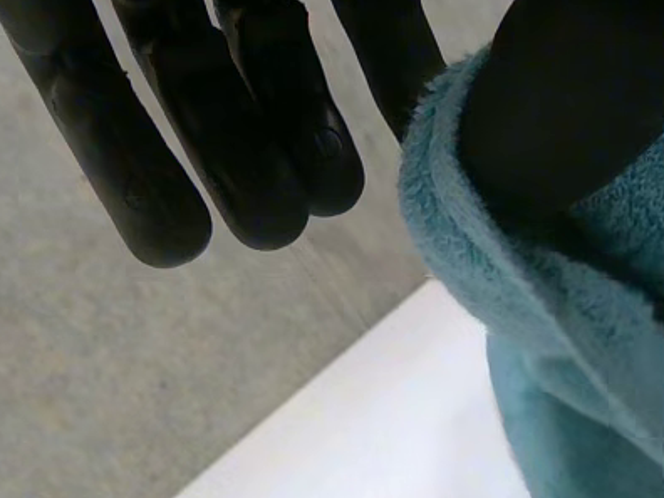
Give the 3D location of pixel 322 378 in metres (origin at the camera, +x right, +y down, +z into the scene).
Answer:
(-0.010, 0.140, 0.715)

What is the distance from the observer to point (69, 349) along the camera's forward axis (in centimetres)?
66.9

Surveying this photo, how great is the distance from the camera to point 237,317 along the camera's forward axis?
0.716 meters

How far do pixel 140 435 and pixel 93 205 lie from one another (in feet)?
0.799

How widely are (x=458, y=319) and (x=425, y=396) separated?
109 millimetres

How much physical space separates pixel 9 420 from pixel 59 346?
0.086 metres

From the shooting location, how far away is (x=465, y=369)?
1.741 feet

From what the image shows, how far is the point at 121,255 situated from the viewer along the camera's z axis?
683mm

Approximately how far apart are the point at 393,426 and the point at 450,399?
5.3cm

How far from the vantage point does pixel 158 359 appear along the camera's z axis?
69.3 centimetres

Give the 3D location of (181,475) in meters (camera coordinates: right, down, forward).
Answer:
(-0.159, 0.241, 0.699)

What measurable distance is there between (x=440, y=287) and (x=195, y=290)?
10.45 inches

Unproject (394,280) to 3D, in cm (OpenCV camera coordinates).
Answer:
(7.3, 3.7, 76.6)

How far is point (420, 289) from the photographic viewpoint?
76.0 centimetres

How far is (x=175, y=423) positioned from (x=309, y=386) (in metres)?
0.147

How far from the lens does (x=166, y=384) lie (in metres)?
0.696

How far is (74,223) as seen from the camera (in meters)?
0.670

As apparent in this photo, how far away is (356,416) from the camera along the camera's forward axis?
580 millimetres
